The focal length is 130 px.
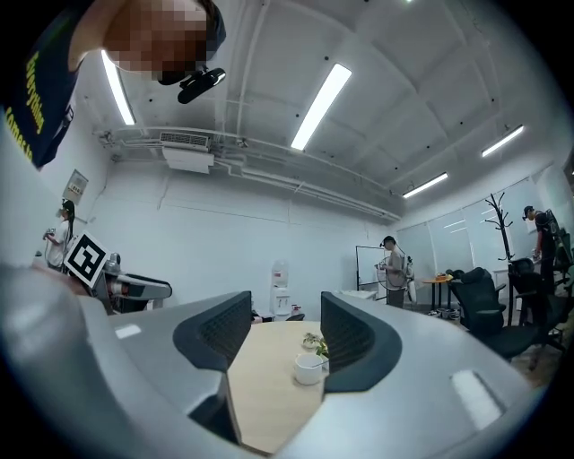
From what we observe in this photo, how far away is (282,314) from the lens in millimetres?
1998

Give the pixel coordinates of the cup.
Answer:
(307, 369)

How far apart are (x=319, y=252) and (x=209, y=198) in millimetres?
2539

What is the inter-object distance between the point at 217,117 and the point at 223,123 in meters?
0.229

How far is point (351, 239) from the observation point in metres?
3.349

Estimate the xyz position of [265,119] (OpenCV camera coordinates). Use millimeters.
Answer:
(-379, -2000, 2116)

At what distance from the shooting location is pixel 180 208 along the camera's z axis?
216.4 centimetres

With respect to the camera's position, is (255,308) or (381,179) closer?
(255,308)

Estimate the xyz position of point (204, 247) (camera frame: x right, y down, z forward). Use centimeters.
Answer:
(-142.9, 35.6, 213.6)

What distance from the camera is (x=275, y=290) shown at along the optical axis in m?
2.126

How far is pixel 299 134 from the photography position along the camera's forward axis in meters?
1.557

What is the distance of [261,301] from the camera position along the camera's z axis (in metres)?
2.199

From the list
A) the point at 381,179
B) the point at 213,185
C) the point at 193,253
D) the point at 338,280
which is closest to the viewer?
the point at 193,253

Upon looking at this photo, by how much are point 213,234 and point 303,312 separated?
7.352 feet

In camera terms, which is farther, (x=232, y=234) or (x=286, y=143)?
(x=286, y=143)

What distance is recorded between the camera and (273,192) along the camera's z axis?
116.07 inches

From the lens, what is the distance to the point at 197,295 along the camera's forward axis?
186.3 cm

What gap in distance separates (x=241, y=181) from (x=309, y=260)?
7.256 ft
